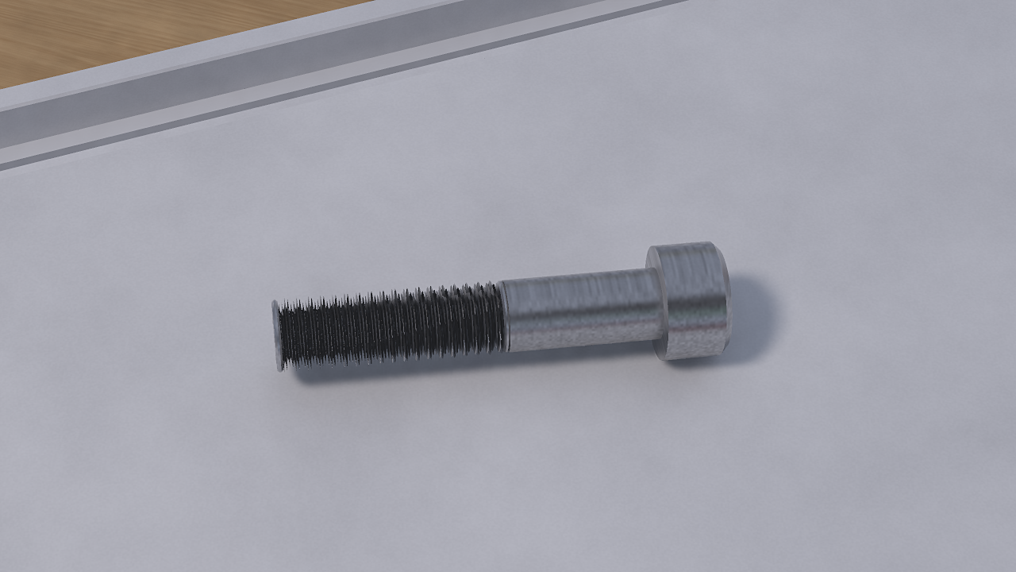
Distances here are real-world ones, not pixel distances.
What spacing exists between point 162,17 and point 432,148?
2.207 metres

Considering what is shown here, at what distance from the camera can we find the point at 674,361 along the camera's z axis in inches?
23.12

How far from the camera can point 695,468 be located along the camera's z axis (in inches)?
22.18

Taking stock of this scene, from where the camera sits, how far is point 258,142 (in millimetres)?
638

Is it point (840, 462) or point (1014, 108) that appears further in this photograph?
point (1014, 108)

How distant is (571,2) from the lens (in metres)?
0.895

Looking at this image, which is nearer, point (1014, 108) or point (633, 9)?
point (1014, 108)

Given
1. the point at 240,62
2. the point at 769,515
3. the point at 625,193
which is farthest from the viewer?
the point at 240,62

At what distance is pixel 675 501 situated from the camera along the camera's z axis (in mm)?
556

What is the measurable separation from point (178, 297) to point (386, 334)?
0.068 m

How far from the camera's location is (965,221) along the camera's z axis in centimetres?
62.6

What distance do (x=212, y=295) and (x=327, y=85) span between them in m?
0.279

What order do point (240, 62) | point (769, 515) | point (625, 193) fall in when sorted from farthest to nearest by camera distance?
point (240, 62)
point (625, 193)
point (769, 515)

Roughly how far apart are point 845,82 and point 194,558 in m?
0.256

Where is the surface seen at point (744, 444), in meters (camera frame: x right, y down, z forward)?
(0.062, 0.042, 0.569)

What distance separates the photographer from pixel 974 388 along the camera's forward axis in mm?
585

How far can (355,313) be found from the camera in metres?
0.566

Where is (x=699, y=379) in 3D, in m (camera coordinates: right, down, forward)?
(0.052, 0.025, 0.583)

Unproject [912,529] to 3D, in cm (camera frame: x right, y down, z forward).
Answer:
(10.4, 6.2, 55.3)

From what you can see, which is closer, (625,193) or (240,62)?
(625,193)

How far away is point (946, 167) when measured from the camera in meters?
0.641

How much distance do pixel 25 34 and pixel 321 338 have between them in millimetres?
2286

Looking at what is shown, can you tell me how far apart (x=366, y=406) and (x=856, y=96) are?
0.625ft
